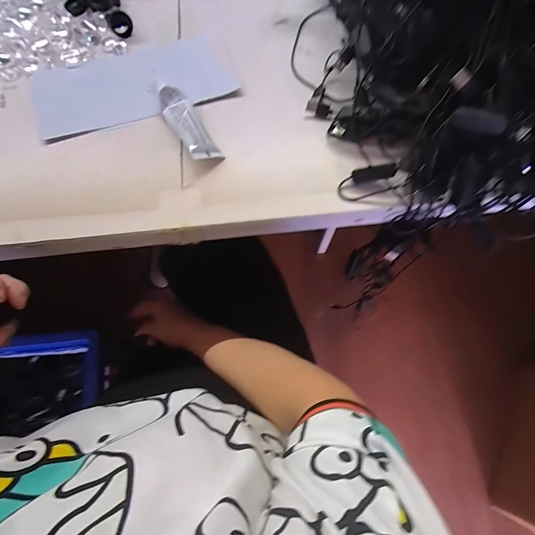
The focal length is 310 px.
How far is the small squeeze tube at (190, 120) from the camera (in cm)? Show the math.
Opposite edges: (160, 83), (208, 160)
Physical size: about 10.1 cm
Apparent size = sqrt((208 - 160)^2 + (160 - 83)^2) = 91 px
Depth = focal length * physical size / apparent size = 310 * 10.1 / 91 = 34.4 cm
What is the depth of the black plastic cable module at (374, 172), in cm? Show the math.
Opposite edges: (350, 177), (397, 168)
Physical size: about 5.0 cm
Apparent size = sqrt((397 - 350)^2 + (177 - 168)^2) = 48 px
Depth = focal length * physical size / apparent size = 310 * 5.0 / 48 = 32.3 cm
